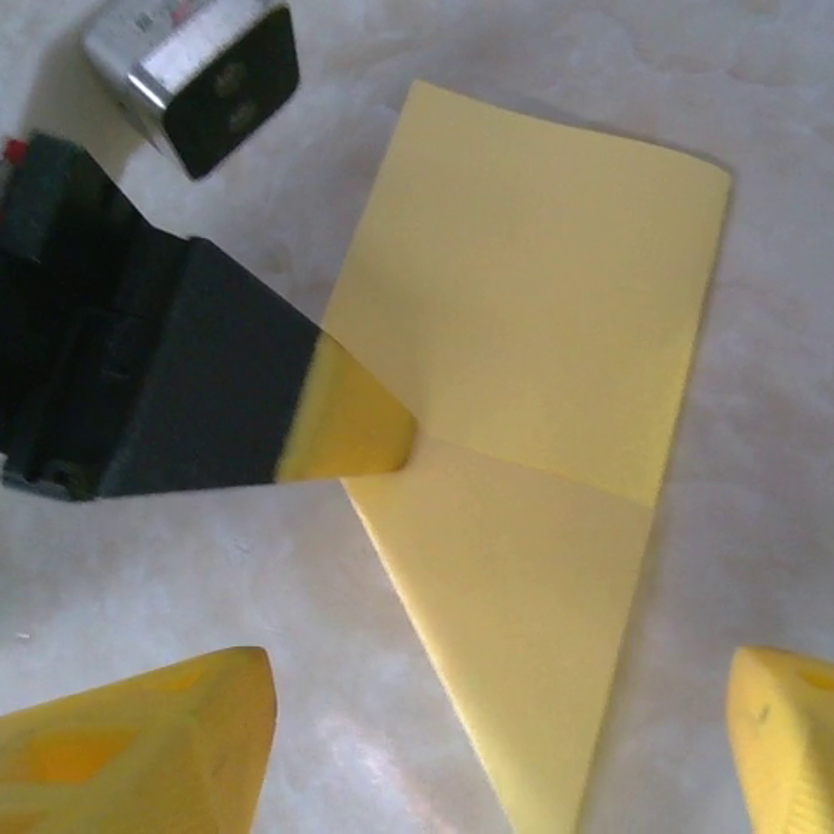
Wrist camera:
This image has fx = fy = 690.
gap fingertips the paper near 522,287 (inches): 5.9
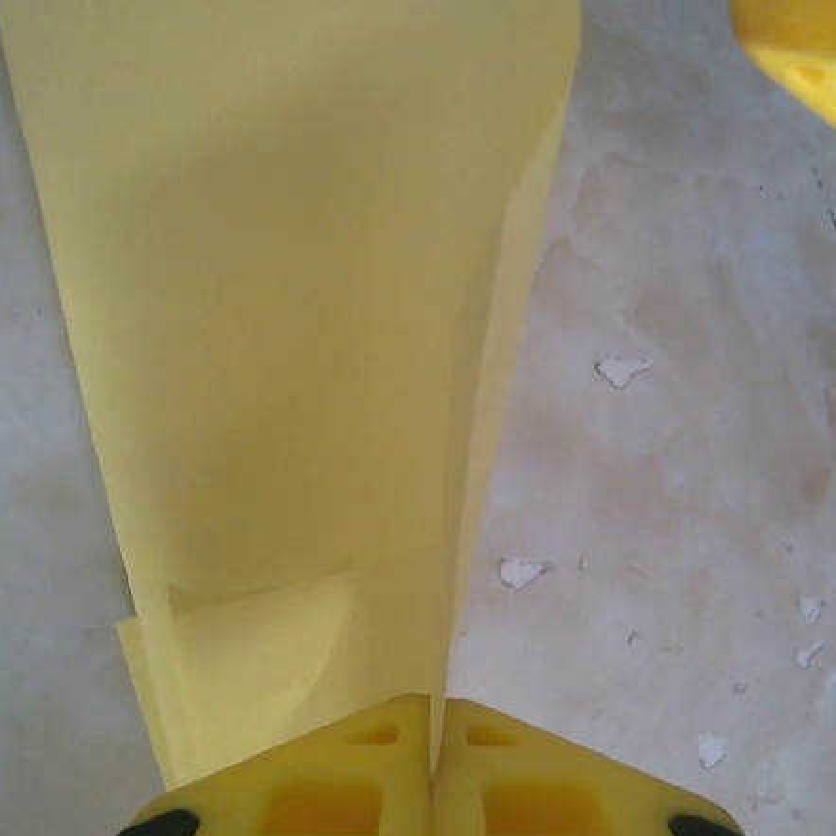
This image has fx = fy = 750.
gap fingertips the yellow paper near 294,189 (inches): 3.6
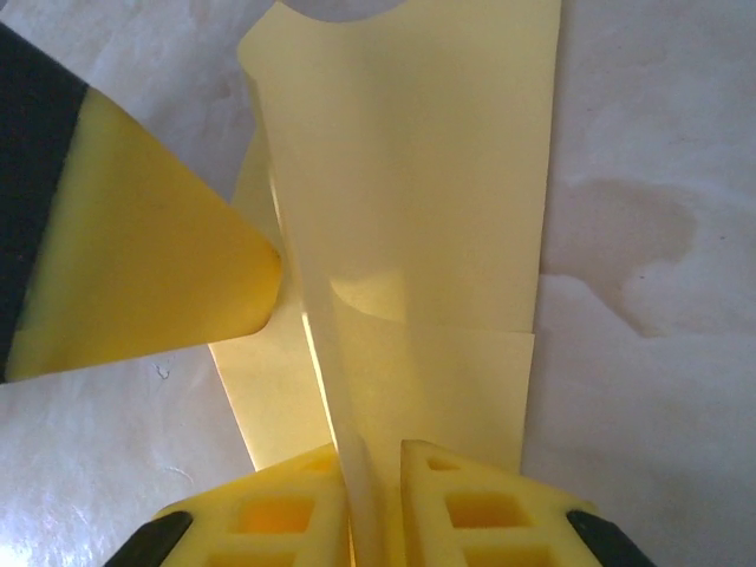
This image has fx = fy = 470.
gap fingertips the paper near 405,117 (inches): 3.5
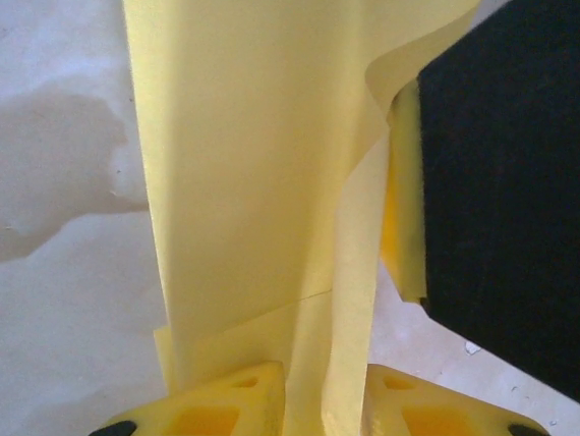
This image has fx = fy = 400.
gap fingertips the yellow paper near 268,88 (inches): 2.8
